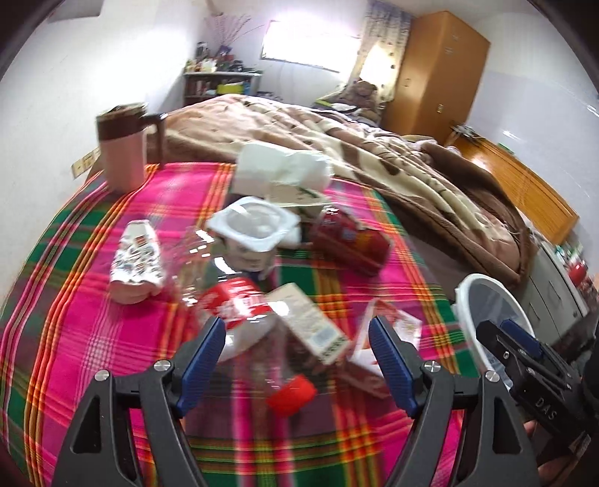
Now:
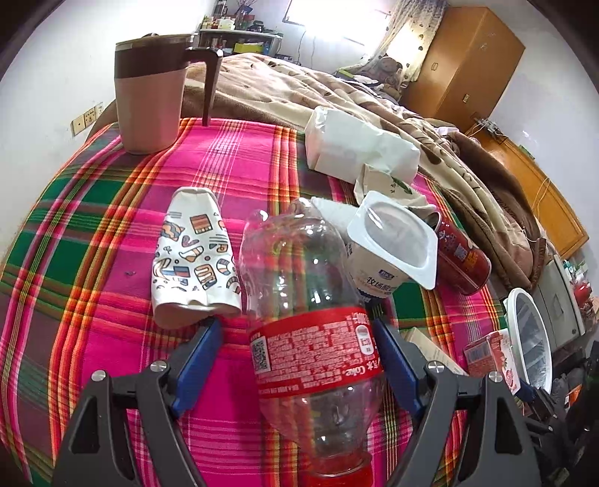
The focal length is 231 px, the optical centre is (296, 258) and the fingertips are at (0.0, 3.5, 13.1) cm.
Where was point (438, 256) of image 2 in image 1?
[325, 239]
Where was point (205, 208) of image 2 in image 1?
[143, 232]
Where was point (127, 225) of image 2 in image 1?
[105, 238]
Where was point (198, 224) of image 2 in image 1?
[139, 241]
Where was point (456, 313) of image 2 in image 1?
[360, 293]
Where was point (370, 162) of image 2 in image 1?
[279, 178]
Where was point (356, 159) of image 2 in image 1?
[265, 178]
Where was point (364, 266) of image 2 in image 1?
[233, 248]
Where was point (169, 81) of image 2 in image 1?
[133, 141]
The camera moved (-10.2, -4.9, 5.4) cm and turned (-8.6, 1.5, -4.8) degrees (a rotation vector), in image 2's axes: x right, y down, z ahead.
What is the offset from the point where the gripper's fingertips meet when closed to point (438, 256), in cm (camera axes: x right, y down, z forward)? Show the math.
Match in image 1: (325, 239)
Lens distortion: too large to triangulate
Depth by eye ≈ 18.4 cm
Right of the camera ≈ 13.2 cm
Down from the camera ≈ -0.2 cm
From the fingertips = (right, down, depth) - fingertips = (13.2, -0.2, 18.4) - (0.0, 3.5, 13.1) = (13.2, -3.7, 5.3) cm
Is that point where the fingertips would close? no
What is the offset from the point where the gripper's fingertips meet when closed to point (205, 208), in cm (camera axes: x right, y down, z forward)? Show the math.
Match in image 1: (143, 232)
Lens distortion: too large to triangulate
Depth by eye ≈ 13.2 cm
Right of the camera ≈ -5.6 cm
Down from the camera ≈ -3.1 cm
From the fingertips = (right, down, depth) - fingertips = (-5.6, -3.1, 13.2) - (0.0, 3.5, 13.1) = (-5.6, -6.6, 0.1) cm
Is that point where the fingertips would close? no
